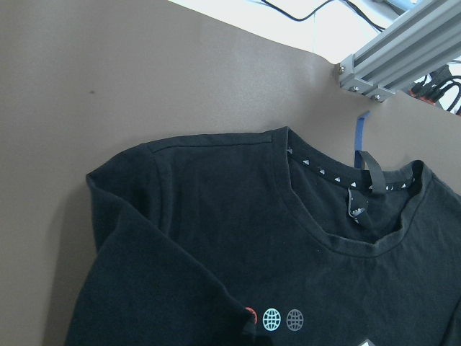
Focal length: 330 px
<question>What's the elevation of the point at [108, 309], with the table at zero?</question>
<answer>Approx. 4.7 centimeters.</answer>
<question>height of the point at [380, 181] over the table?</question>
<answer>Approx. 1.5 centimeters.</answer>
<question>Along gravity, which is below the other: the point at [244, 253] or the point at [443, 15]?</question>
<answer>The point at [244, 253].</answer>
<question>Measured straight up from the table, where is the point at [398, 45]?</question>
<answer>Approx. 8.2 centimeters.</answer>
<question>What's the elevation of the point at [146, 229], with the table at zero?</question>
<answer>Approx. 4.9 centimeters.</answer>
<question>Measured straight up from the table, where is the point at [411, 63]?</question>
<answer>Approx. 7.1 centimeters.</answer>
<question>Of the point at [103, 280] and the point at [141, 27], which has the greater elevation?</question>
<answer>The point at [103, 280].</answer>
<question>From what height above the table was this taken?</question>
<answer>Approx. 27.3 centimeters.</answer>
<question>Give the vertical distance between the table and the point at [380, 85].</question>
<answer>Approx. 2.8 centimeters.</answer>
